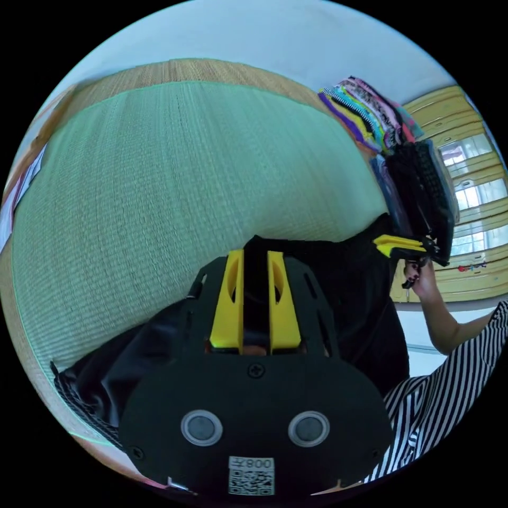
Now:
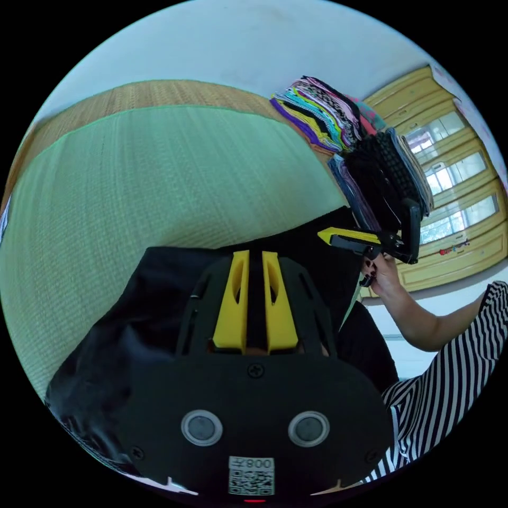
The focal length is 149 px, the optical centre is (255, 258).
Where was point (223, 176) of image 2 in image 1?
[295, 158]
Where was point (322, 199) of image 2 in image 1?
[366, 194]
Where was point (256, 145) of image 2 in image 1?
[316, 136]
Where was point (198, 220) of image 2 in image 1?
[280, 190]
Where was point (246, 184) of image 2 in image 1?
[313, 168]
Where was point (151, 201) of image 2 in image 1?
[239, 165]
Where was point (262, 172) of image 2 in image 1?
[323, 161]
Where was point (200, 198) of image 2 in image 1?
[280, 172]
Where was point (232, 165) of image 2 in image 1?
[301, 150]
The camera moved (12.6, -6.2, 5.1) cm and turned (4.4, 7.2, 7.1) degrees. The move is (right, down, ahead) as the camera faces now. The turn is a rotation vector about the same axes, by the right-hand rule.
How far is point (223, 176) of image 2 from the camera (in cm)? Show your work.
Match in image 1: (295, 158)
Lens distortion: too large to triangulate
Estimated depth: about 37.4 cm
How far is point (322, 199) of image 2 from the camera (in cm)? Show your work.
Match in image 1: (366, 194)
Lens distortion: too large to triangulate
Estimated depth: about 61.5 cm
